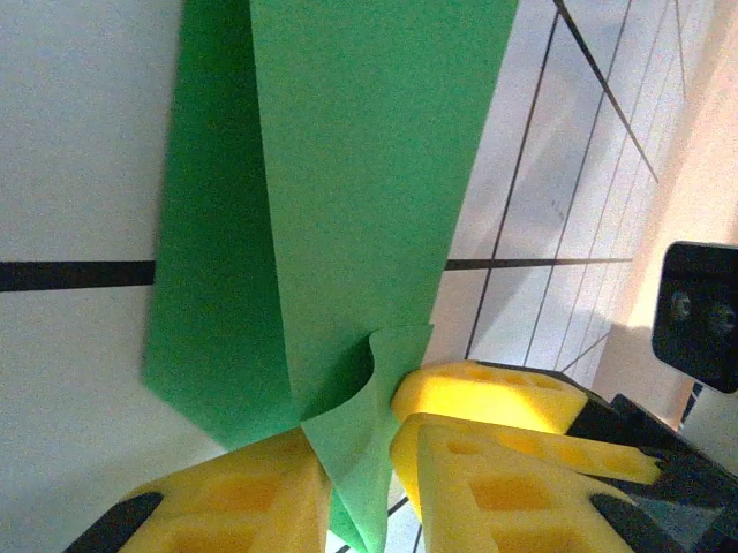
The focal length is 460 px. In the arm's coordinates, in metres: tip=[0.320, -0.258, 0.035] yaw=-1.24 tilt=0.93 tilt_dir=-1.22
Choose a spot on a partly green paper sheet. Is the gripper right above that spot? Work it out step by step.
Partly green paper sheet: pixel (275, 290)
Going straight down, the gripper lands at: (346, 429)
Error right in the image ≈ -0.002 m
Error up in the image ≈ 0.029 m
Image right, in the arm's axes = (cos(yaw), sin(yaw)) = (cos(-1.24), sin(-1.24)) = (0.325, -0.946)
Image up, in the arm's axes = (-sin(yaw), cos(yaw)) = (0.946, 0.325)
Move = error right · image right + error up · image up = -0.002 · (0.325, -0.946) + 0.029 · (0.946, 0.325) = (0.027, 0.011) m
New position = tip + move = (0.320, -0.258) + (0.027, 0.011) = (0.347, -0.247) m
Distance to move = √(0.027² + 0.011²) = 0.029 m
Lined up (within 0.02 m)? 0.029 ≥ 0.02, so no
